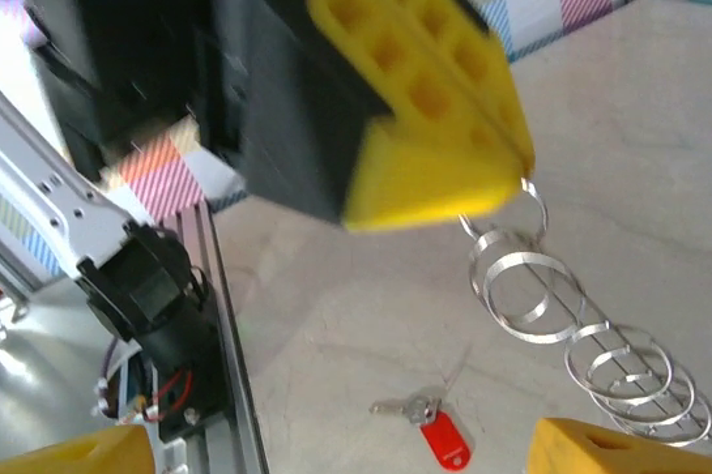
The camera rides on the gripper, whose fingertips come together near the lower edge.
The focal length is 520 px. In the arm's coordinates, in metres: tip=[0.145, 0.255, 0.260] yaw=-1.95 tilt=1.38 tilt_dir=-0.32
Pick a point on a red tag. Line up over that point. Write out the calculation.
Red tag: pixel (448, 445)
Spot straight below the gripper: below the picture
Offset right in the picture: about -0.004 m
Offset up in the picture: about 0.145 m
Picture right, in the arm's axes = (cos(yaw), sin(yaw)) = (cos(-1.95), sin(-1.95)) = (-0.370, -0.929)
Picture up, in the arm's axes = (-sin(yaw), cos(yaw)) = (0.929, -0.370)
Move = offset right * picture right + offset up * picture up = -0.004 * (-0.370, -0.929) + 0.145 * (0.929, -0.370) = (0.136, -0.050) m
New position = tip + move = (0.145, 0.255) + (0.136, -0.050) = (0.281, 0.205) m
Length of the move = sqrt(0.136^2 + (-0.050)^2) = 0.145 m
Lined up to begin with (within 0.02 m)? 0.145 >= 0.02, so no
